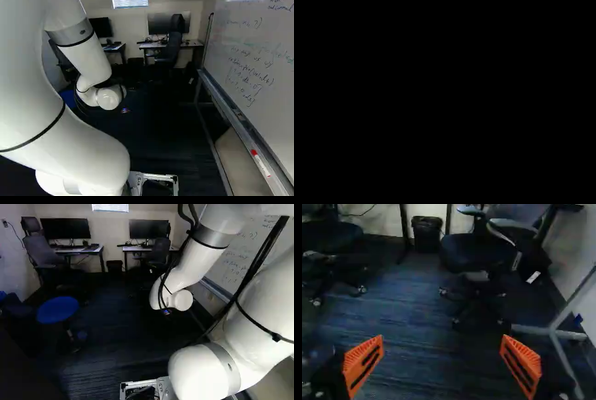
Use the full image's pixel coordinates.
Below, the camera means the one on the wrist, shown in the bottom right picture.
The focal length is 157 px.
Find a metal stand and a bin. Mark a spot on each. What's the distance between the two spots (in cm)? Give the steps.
Metal stand: pixel (574, 297), depth ≈ 90.2 cm
Bin: pixel (427, 234), depth ≈ 192.6 cm
Offset across the image ≈ 124.0 cm
Depth offset = 192.6 − 90.2 = 102.4 cm
Distance = √(offset across the image² + depth offset²) = √(124.0² + 102.4²) = 160.8 cm
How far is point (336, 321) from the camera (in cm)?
122.8
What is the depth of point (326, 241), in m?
1.095
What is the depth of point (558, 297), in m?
1.489
